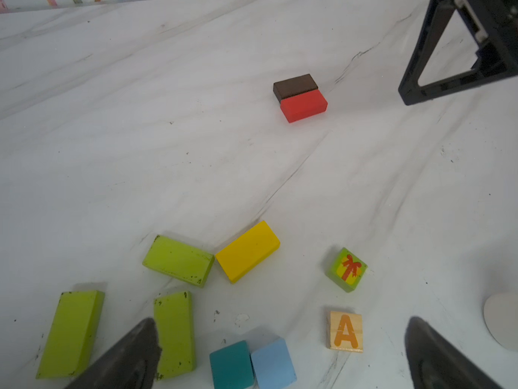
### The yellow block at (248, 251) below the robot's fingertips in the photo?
Nope.

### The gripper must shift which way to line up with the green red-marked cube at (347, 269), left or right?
Right!

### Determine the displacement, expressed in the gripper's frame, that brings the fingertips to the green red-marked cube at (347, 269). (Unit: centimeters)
The hand-frame displacement from the fingertips to the green red-marked cube at (347, 269) is 6.6 centimeters to the right, 9.1 centimeters down and 12.9 centimeters forward.

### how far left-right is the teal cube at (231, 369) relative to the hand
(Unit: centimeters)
It's 3.9 centimeters to the left.

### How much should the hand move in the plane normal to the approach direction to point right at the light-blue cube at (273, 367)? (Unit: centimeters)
The alignment correction needed for the light-blue cube at (273, 367) in the gripper frame is 0.6 centimeters to the left and 12.0 centimeters down.

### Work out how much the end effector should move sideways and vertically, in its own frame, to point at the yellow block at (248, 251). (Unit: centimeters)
The alignment correction needed for the yellow block at (248, 251) in gripper coordinates is 3.3 centimeters to the left and 7.9 centimeters down.

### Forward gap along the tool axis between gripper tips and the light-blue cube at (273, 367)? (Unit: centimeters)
It's 5.9 centimeters.

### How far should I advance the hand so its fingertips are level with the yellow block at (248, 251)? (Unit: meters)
0.142 meters or so.

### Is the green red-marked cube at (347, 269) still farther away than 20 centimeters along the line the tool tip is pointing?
nope

